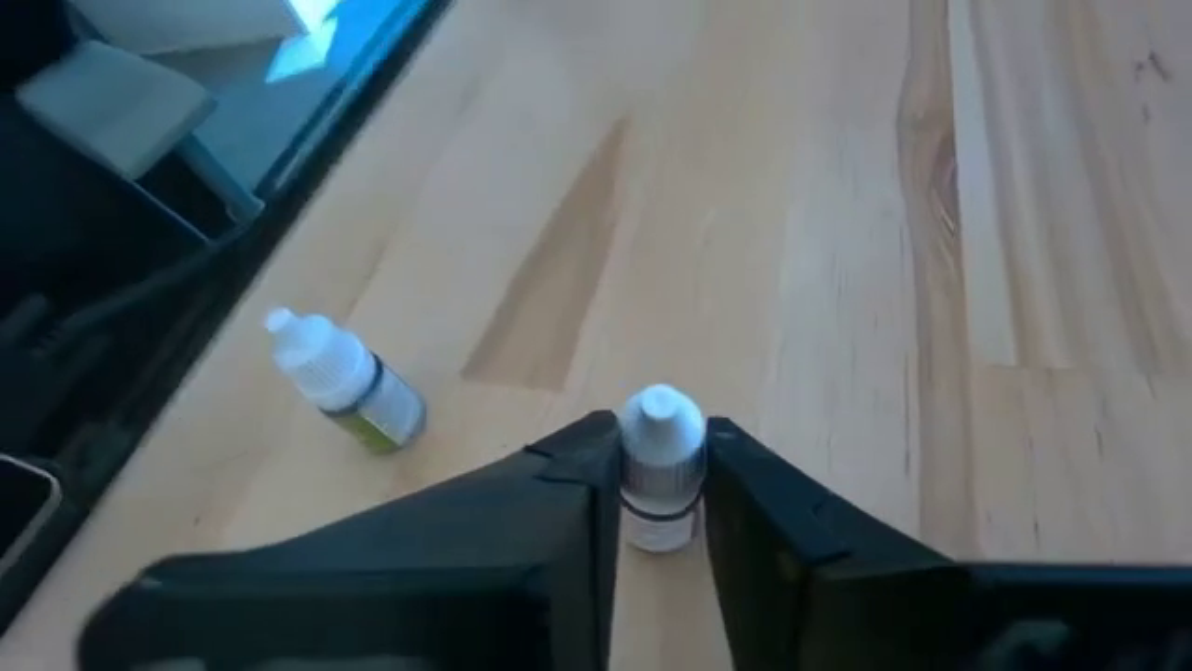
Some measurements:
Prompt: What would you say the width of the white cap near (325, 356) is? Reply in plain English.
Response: Maybe 0.015 m.

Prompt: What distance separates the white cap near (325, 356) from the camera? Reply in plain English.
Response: I'd say 0.133 m.

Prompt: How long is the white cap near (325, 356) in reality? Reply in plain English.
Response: It comes to about 0.027 m.

